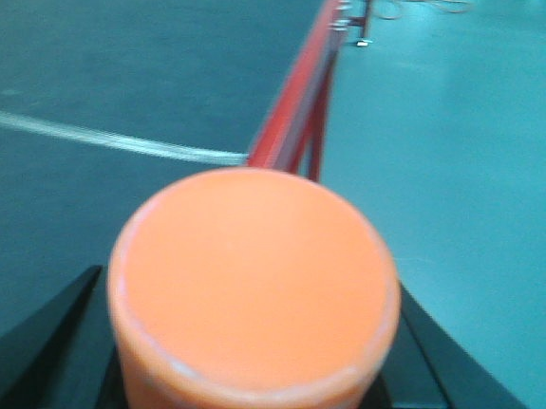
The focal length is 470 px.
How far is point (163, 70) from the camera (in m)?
0.806
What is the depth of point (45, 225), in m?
0.525
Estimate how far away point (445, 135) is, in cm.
218.6
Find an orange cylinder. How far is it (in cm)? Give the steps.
Location: (252, 268)
Opposite edges: (106, 288), (399, 288)
Apparent size = 399 - 106 = 293 px
Real size ≈ 4.9 cm
Distance from the camera = focal length × real size / apparent size = 470 × 4.9 / 293 = 7.9 cm
